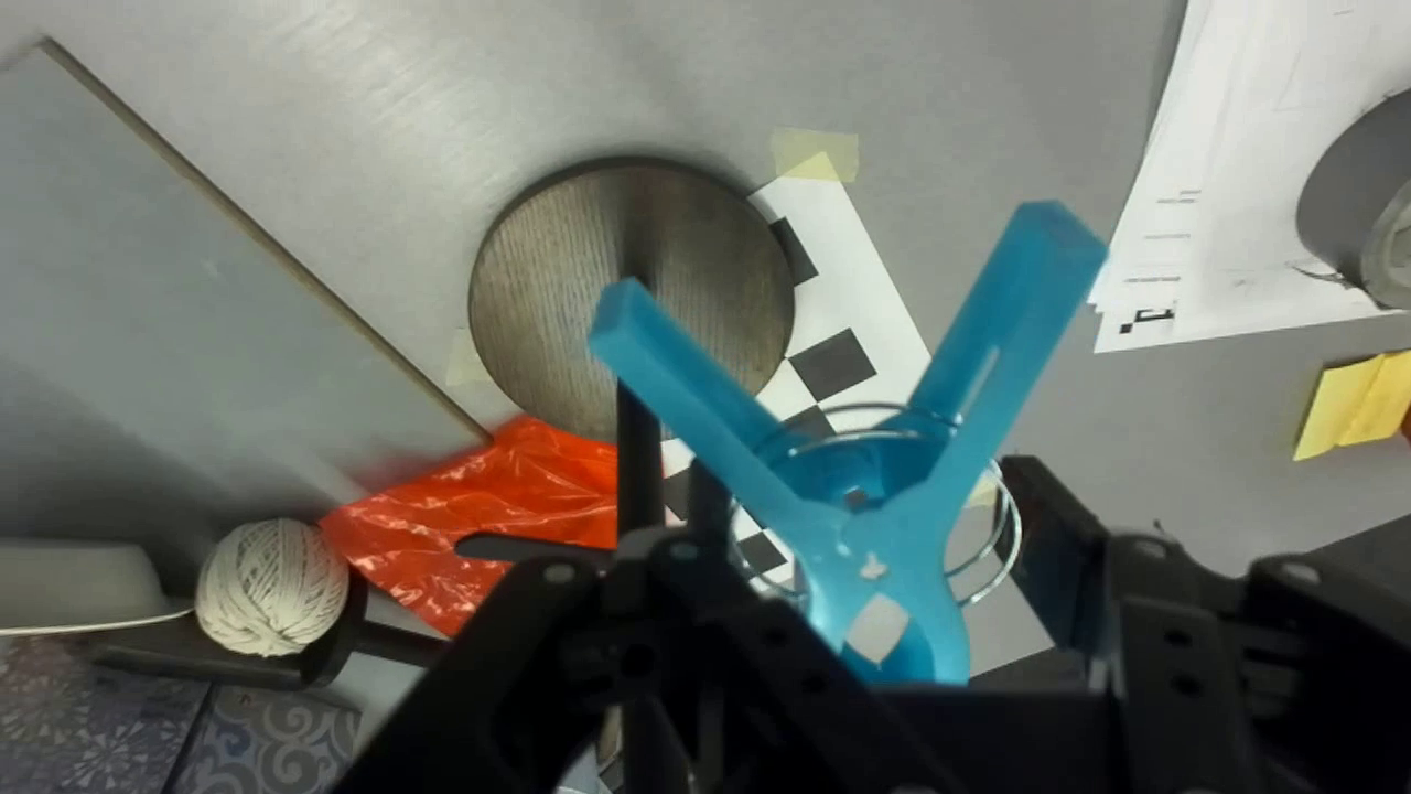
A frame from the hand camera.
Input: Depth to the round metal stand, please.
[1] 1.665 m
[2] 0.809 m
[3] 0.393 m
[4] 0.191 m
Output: 3
